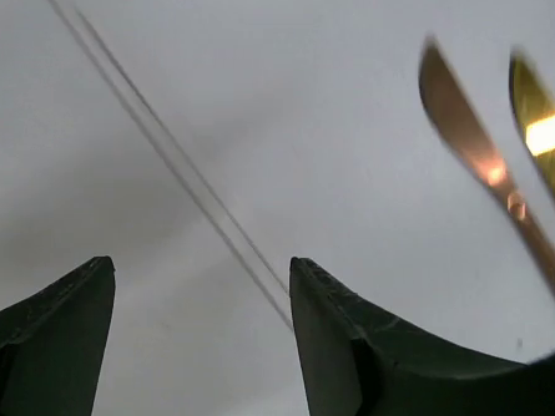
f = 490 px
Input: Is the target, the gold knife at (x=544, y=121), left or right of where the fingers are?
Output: right
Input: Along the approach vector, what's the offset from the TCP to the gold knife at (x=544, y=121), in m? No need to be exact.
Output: ~0.06 meters
